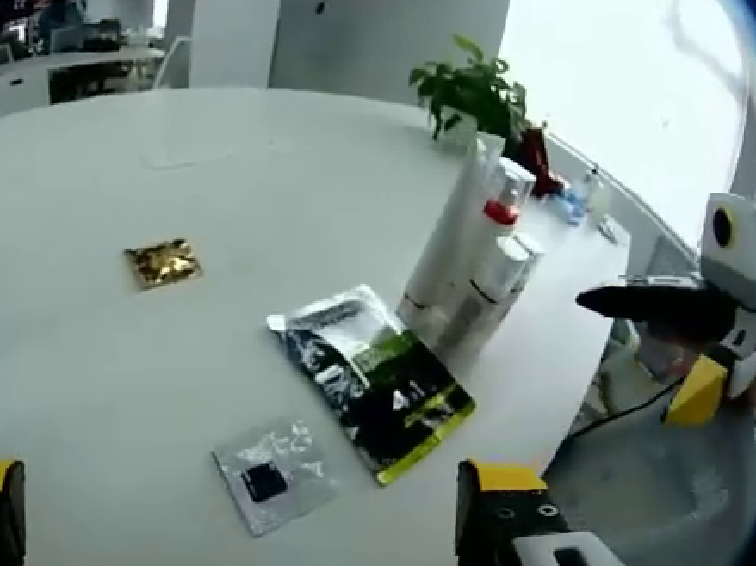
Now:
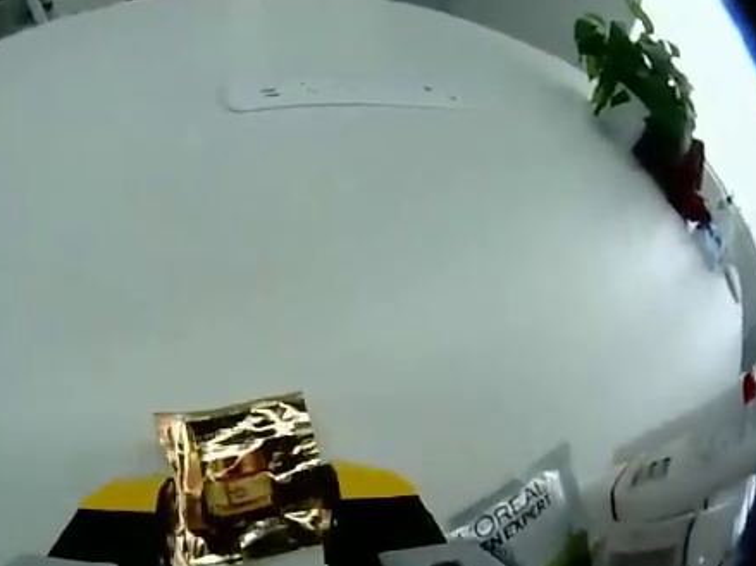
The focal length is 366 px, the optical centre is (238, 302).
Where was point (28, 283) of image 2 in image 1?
[44, 248]
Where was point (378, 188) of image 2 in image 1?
[232, 198]
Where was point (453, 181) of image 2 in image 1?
[282, 191]
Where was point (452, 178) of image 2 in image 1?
[281, 189]
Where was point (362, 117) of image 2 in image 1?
[227, 168]
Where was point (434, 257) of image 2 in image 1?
[265, 221]
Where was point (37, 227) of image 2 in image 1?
[44, 227]
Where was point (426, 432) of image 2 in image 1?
[264, 282]
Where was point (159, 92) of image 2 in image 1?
[104, 163]
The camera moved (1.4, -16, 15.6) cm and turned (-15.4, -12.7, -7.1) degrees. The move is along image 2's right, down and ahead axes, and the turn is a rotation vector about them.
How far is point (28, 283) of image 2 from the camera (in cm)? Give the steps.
Match in image 1: (44, 248)
Lens distortion: too large to triangulate
Estimated depth ≈ 19.4 cm
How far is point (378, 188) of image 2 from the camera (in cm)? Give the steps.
Match in image 1: (232, 198)
Lens distortion: too large to triangulate
Estimated depth ≈ 23.1 cm
